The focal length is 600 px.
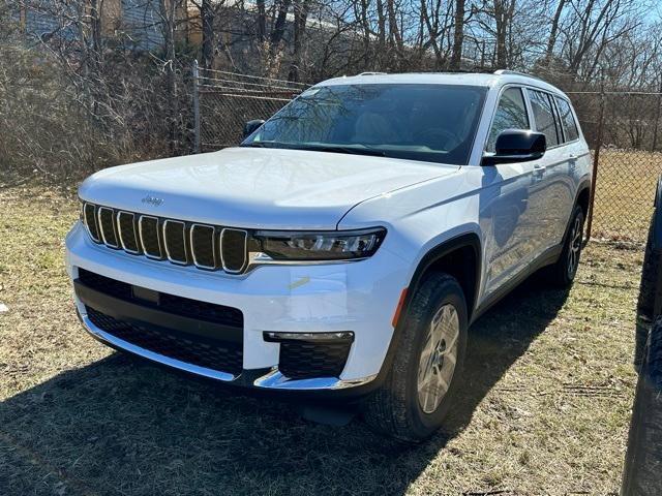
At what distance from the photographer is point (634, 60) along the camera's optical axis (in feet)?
94.4

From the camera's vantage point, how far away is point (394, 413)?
2.73 m

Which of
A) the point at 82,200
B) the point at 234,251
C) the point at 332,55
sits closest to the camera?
the point at 234,251

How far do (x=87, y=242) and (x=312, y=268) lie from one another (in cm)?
141

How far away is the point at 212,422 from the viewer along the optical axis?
316 cm

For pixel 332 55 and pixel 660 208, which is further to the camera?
pixel 332 55

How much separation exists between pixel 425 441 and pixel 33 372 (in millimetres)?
2374

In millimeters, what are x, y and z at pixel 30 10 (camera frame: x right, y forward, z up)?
(-5884, 11703, 4648)

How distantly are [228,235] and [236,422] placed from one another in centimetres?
121

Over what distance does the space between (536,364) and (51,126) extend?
10.1 meters

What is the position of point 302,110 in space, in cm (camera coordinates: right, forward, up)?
(-21, 432, 100)

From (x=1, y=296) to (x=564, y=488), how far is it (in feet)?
14.3

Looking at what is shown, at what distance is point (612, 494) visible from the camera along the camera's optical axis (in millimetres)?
2719

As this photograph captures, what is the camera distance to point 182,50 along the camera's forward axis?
16156 millimetres

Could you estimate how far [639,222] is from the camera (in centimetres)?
906

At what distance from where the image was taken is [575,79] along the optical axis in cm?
2347

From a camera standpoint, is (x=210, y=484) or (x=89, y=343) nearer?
(x=210, y=484)

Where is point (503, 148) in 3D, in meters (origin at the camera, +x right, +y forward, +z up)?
(0.98, 3.41, 0.57)

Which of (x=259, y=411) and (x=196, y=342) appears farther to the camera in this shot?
(x=259, y=411)

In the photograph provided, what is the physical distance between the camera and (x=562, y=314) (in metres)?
5.02

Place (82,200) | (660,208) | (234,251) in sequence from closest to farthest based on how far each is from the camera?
(234,251)
(82,200)
(660,208)

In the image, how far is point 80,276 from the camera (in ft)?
10.2

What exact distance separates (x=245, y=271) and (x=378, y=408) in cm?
89
